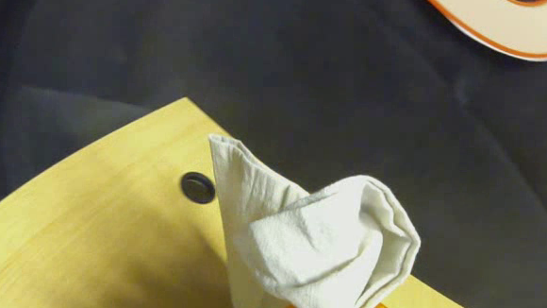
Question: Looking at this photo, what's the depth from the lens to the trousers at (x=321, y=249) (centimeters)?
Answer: That's 10 centimeters.

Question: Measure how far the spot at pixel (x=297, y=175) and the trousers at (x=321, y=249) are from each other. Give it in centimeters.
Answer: Straight line: 42 centimeters.

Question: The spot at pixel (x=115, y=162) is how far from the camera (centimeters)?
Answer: It's about 38 centimeters away.

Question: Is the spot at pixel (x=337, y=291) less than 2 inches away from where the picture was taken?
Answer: No.

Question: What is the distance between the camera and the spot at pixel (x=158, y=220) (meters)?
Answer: About 0.37 meters from the camera.

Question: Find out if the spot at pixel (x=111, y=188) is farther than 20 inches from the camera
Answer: No.

